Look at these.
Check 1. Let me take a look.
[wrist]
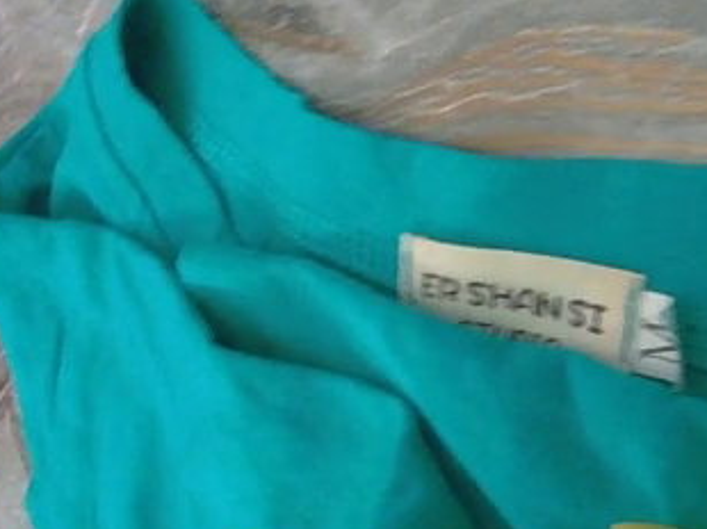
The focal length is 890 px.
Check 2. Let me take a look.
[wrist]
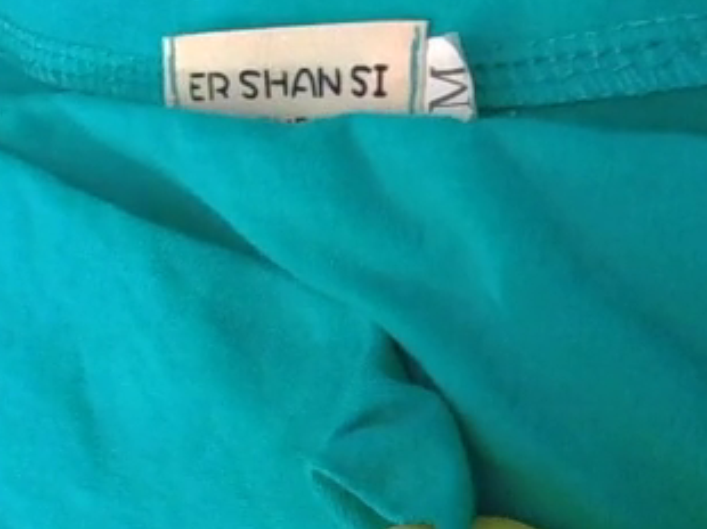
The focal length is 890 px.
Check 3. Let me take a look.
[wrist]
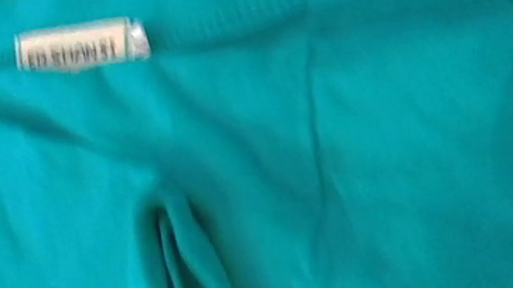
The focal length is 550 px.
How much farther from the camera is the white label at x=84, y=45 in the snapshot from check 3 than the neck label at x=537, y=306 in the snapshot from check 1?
33 mm

